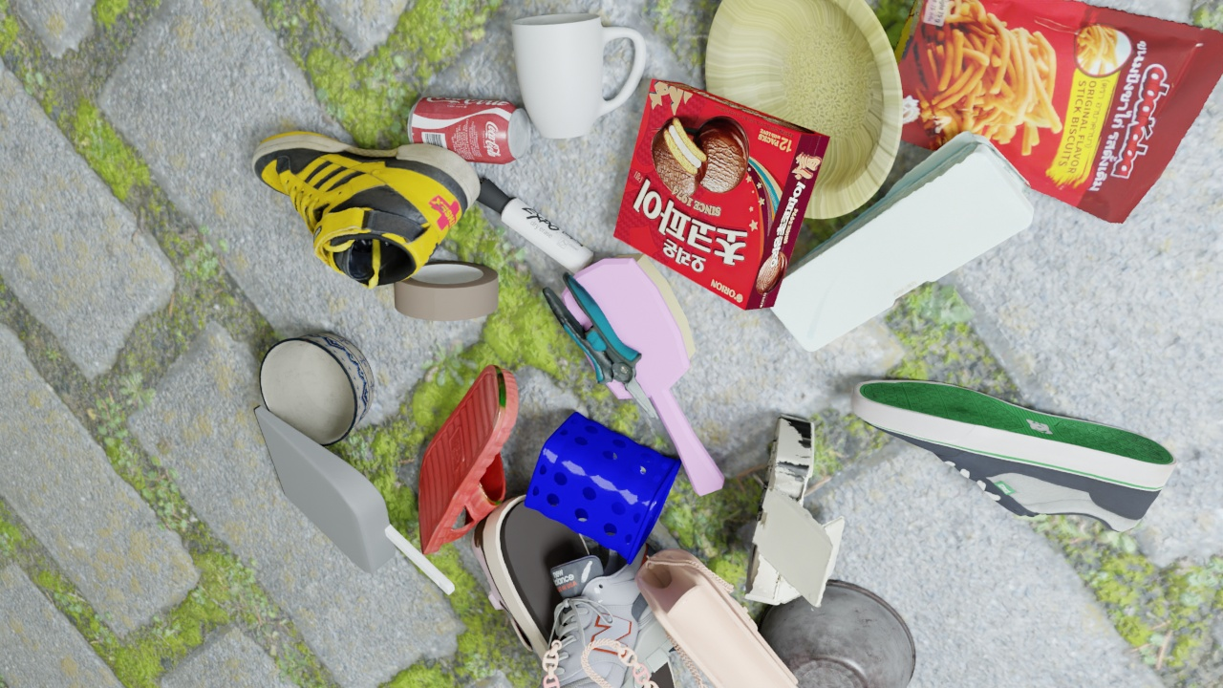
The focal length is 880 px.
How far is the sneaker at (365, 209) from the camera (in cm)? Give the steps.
Edge pixels: (253, 169), (479, 192)
Physical size across the line of sight ≈ 20.0 cm
Size in pixels = √((479 − 253)² + (192 − 169)²) = 227 px
Depth = focal length × physical size / size in pixels = 880 × 20.0 / 227 = 77.5 cm
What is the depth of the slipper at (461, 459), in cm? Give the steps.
Edge pixels: (482, 370), (457, 539)
Physical size across the line of sight ≈ 16.5 cm
Size in pixels = √((482 − 457)² + (539 − 370)²) = 171 px
Depth = focal length × physical size / size in pixels = 880 × 16.5 / 171 = 84.9 cm
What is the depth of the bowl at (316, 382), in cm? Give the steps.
Edge pixels: (260, 389), (375, 389)
Physical size across the line of sight ≈ 11.8 cm
Size in pixels = 375 − 260 = 115 px
Depth = focal length × physical size / size in pixels = 880 × 11.8 / 115 = 90.3 cm
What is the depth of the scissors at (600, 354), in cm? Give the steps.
Edge pixels: (548, 287), (658, 418)
Physical size across the line of sight ≈ 14.6 cm
Size in pixels = √((658 − 548)² + (418 − 287)²) = 171 px
Depth = focal length × physical size / size in pixels = 880 × 14.6 / 171 = 75.1 cm
